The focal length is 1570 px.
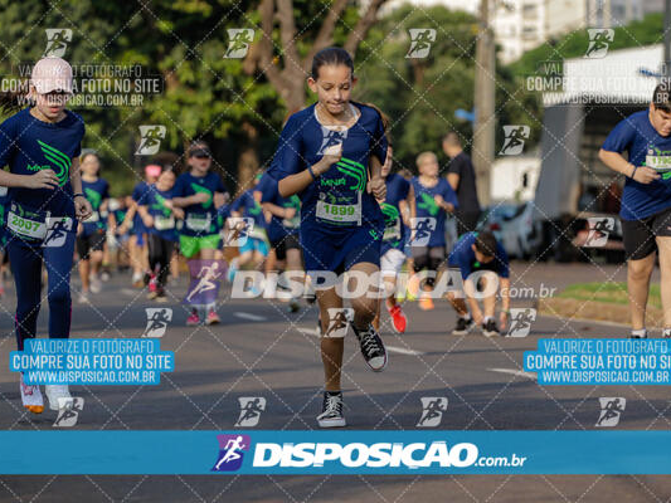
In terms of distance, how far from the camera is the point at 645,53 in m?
57.4

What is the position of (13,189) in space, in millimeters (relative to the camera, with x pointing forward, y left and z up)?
(8570, 1756, 340)

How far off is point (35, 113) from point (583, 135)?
27.4 m

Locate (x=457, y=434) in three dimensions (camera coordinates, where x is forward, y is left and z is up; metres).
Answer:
(7.43, -0.58, -0.87)

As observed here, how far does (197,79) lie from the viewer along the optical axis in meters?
36.4

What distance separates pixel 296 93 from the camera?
27757 millimetres

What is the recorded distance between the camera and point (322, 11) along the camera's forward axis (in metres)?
34.2

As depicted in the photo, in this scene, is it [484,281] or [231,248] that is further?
[231,248]

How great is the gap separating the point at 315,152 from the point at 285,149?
0.15 m

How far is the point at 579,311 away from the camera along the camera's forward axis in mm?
16682

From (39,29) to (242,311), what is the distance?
92.4ft

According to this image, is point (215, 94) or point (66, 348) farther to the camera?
point (215, 94)

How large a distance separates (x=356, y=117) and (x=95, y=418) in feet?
7.16

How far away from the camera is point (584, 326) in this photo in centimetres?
1535

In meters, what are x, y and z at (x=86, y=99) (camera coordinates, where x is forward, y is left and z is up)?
(35.30, 5.60, 3.41)

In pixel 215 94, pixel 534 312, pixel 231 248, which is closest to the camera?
pixel 534 312

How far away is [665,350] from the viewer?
10.9 m

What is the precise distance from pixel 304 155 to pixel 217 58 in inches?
1114

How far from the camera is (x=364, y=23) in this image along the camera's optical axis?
27372mm

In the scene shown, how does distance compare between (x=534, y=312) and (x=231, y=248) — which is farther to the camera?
(x=231, y=248)

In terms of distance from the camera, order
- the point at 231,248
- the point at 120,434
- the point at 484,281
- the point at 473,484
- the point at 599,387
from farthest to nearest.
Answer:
the point at 231,248 > the point at 484,281 > the point at 599,387 > the point at 120,434 > the point at 473,484

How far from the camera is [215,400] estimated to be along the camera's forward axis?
9.23 metres

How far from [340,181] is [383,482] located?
1.98 m
